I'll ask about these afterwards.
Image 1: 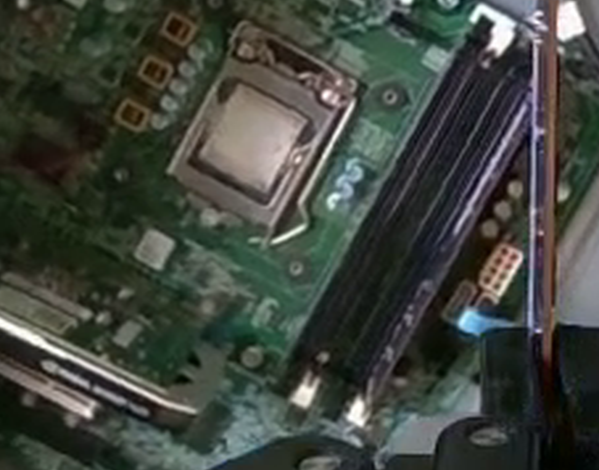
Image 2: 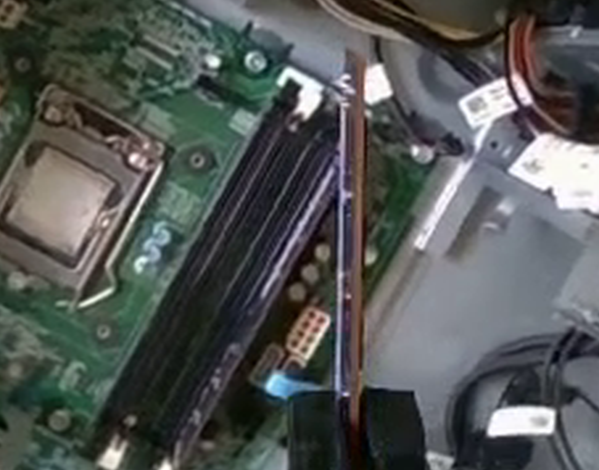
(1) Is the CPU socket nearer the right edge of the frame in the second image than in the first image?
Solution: No.
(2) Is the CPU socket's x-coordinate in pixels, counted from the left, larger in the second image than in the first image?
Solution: No.
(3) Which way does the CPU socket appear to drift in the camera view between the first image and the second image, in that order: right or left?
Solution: Left.
